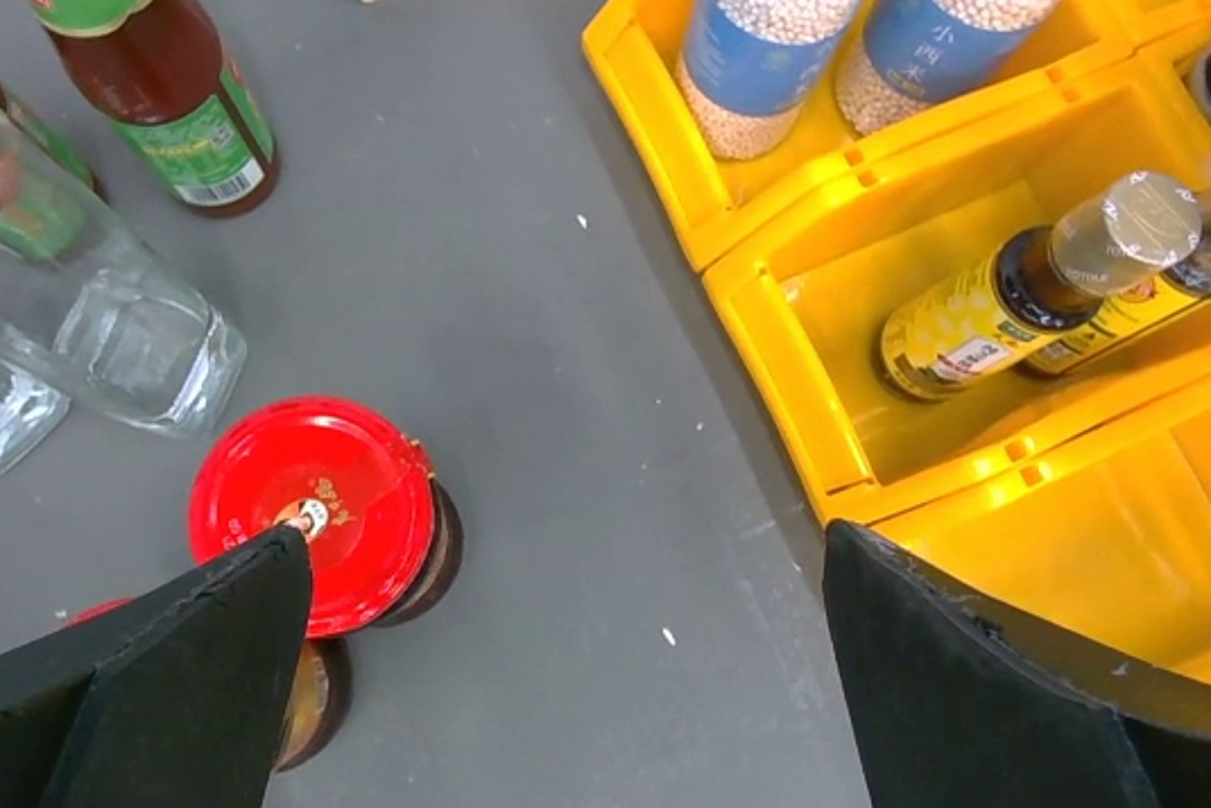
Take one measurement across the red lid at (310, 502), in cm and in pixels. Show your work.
Physical size ≈ 6.5 cm
Edge pixels: (221, 441), (415, 574)
Size in the image = sqrt((415 - 221)^2 + (574 - 441)^2) = 235 px
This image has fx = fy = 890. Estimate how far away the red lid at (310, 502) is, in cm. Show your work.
Depth = focal length * physical size / size in the image = 890 * 6.5 / 235 = 24.6 cm
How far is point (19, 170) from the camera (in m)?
0.22
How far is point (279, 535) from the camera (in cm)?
13.9
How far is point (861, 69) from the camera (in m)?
0.38
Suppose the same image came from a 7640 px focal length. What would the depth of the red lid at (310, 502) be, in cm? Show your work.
Depth = focal length * physical size / size in the image = 7640 * 6.5 / 235 = 211.3 cm
